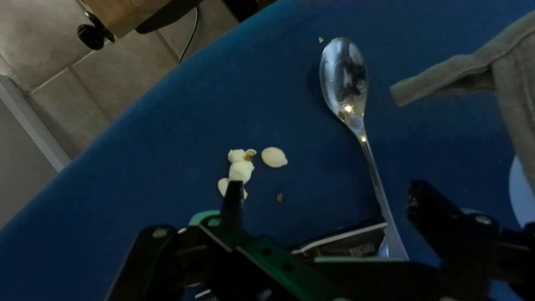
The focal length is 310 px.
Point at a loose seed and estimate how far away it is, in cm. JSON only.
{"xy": [274, 157], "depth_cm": 20.5}
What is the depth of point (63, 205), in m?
0.198
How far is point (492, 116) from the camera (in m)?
0.220
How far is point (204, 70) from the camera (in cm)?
20.4
